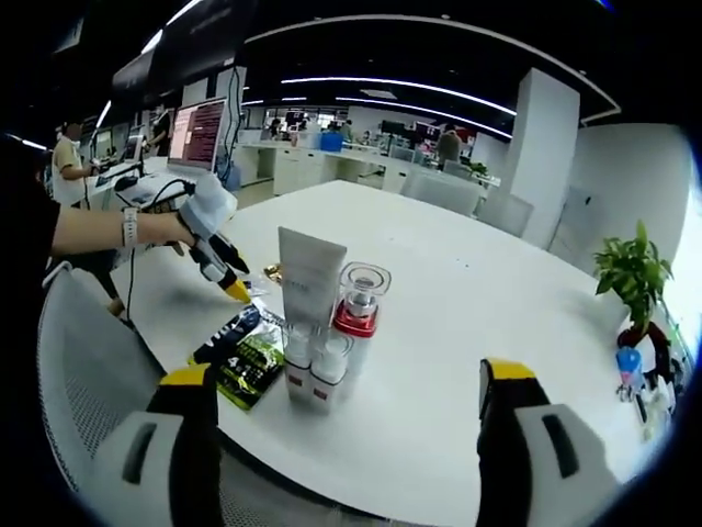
<question>Point (x=292, y=85) and point (x=257, y=349): distance? I need it in m.</question>
<answer>6.340 m.</answer>
<question>Compute the depth of point (x=490, y=101) in camera coordinates. I need it in m.</question>
<answer>3.093 m.</answer>
<question>distance from camera to point (x=292, y=85)? I need it in m.</question>
<answer>4.442 m.</answer>
<question>I want to know how far point (x=269, y=430) is from point (x=438, y=244). I need it in m.</question>
<answer>0.633 m.</answer>
<question>How much distance separates the camera from point (x=423, y=279)? I need it in m.</question>
<answer>0.485 m.</answer>
